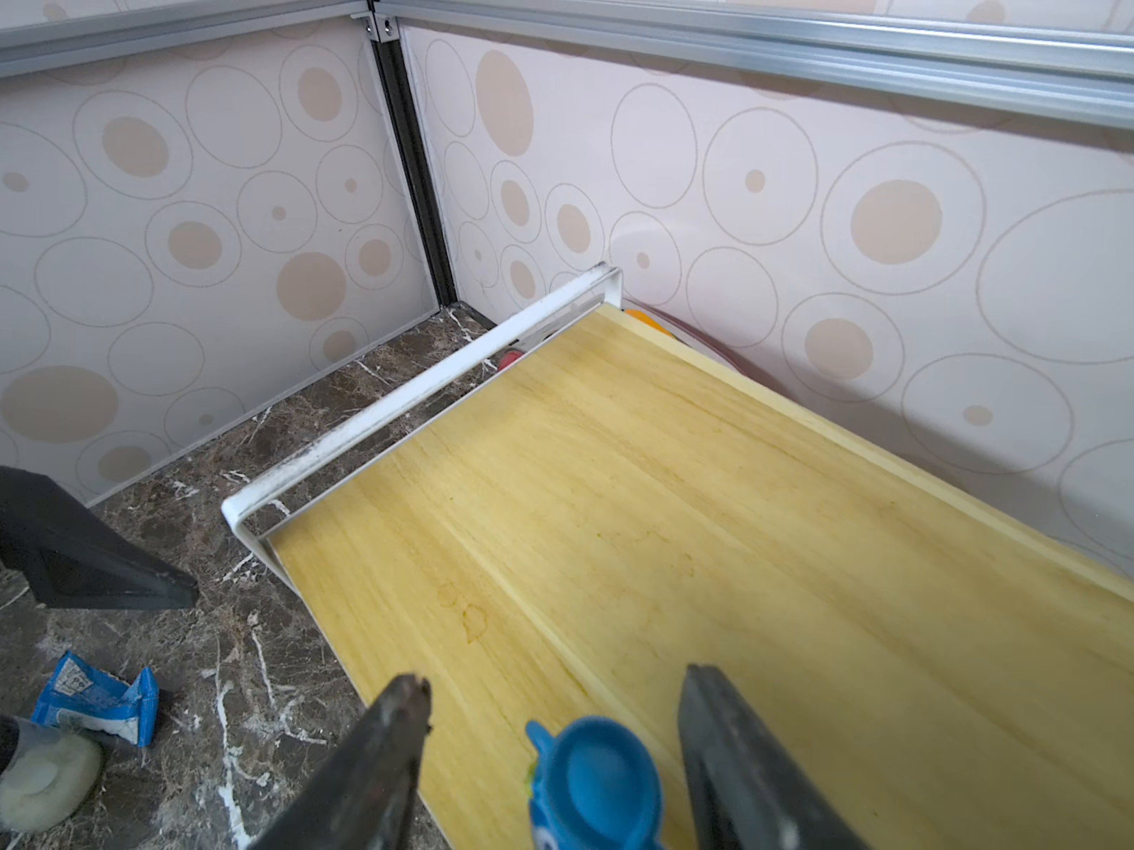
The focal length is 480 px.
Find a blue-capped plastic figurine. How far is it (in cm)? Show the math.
Pixel: (596, 783)
Edge pixels: (530, 786), (660, 781)
Size in the image = √((660 − 530)² + (786 − 781)²) = 130 px
Real size ≈ 2.5 cm
Distance from the camera = focal length × real size ÷ size in the image = 480 × 2.5 ÷ 130 = 9.2 cm
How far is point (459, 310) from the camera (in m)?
0.861
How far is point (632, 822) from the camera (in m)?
0.086
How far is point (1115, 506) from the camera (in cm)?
33.6
